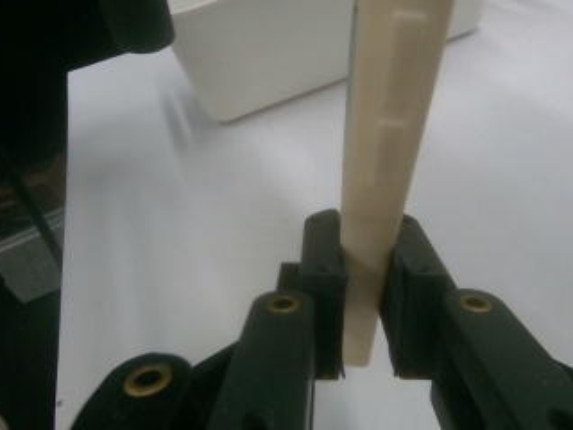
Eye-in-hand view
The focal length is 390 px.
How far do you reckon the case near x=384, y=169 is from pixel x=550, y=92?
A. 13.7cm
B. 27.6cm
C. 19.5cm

B.

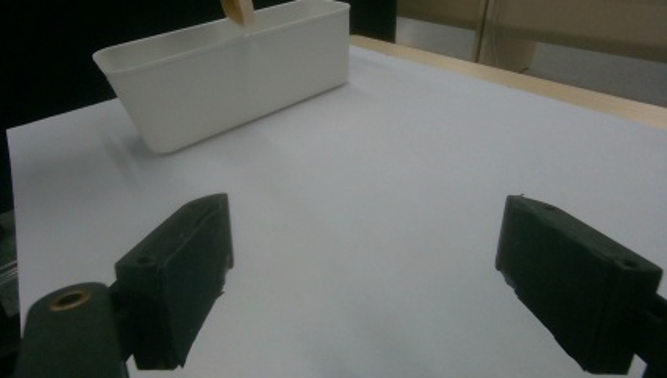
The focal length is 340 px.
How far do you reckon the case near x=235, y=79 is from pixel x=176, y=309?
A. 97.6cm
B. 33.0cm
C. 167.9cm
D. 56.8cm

B.

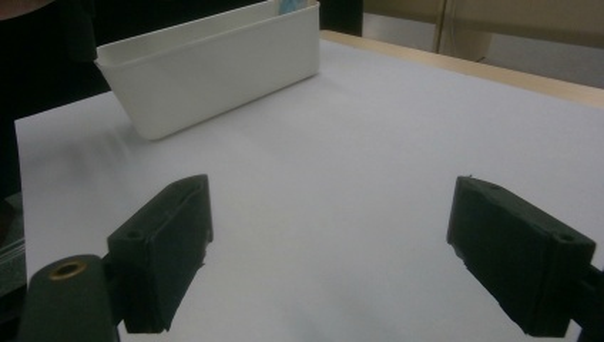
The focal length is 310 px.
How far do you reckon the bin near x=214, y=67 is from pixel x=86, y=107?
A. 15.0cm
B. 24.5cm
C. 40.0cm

B.

